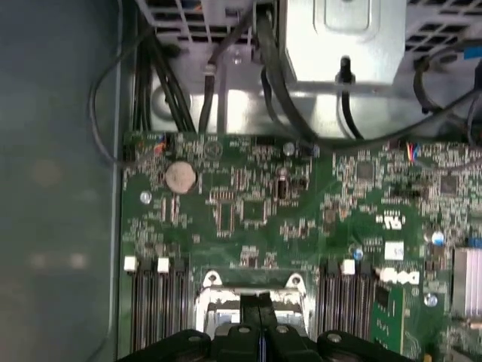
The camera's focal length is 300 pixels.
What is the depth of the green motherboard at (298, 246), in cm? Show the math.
True span ≈ 22.8 cm
Edge pixels: (121, 244), (462, 248)
Span in pixels = √((462 − 121)² + (248 − 244)²) = 341 px
Depth = focal length × true span / span in pixels = 300 × 22.8 / 341 = 20.1 cm
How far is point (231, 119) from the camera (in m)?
0.214
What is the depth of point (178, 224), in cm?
20.0
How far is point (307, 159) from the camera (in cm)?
20.0
